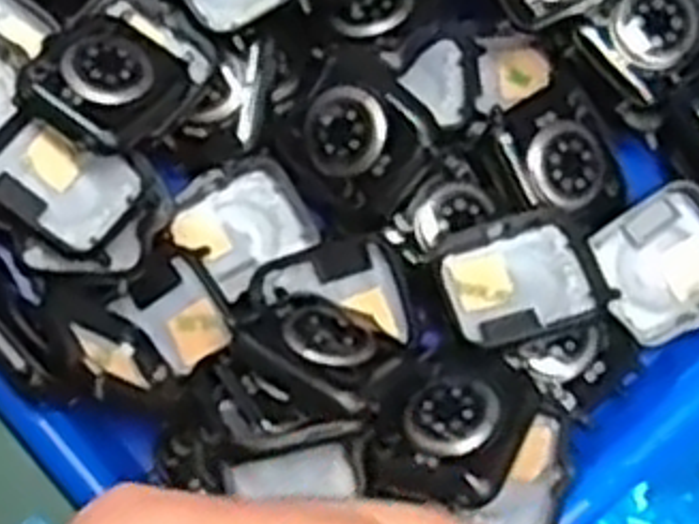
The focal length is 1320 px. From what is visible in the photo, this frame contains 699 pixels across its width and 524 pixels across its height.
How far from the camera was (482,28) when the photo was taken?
1.324ft

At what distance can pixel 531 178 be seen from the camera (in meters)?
0.381

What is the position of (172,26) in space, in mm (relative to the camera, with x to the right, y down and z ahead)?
(-51, -68, 380)

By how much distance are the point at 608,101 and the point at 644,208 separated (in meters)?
0.033

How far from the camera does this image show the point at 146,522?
0.225 meters

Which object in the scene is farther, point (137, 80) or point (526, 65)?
point (526, 65)

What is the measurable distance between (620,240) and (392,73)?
8.2 cm

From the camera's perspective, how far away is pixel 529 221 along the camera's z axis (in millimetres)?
377

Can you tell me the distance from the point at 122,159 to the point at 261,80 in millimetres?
49

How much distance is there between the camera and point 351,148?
1.215 feet

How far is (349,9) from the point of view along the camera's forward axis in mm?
384

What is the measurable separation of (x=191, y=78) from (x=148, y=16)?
25 mm

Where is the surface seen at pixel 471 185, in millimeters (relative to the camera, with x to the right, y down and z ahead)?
(34, -22, 384)

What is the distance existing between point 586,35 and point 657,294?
0.077 m

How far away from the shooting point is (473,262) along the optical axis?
1.235 ft

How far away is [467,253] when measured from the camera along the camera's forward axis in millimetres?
376

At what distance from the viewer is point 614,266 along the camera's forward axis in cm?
38.9

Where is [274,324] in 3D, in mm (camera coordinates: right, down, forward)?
(-20, 17, 353)

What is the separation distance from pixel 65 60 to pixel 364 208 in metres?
0.092
